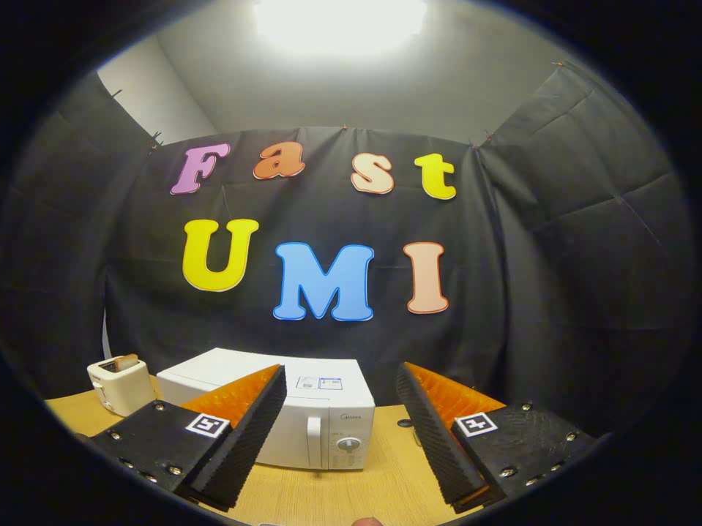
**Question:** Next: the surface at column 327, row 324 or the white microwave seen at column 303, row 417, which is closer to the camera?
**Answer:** Pretty sure it's the white microwave seen at column 303, row 417.

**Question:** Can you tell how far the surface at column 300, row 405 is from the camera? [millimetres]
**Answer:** It's about 299 mm away.

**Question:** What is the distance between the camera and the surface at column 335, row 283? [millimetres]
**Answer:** Close to 820 mm.

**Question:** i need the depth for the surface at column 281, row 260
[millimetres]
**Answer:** Close to 826 mm.

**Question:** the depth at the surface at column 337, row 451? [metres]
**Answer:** 0.282 m or so.

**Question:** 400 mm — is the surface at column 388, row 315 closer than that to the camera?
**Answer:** No.

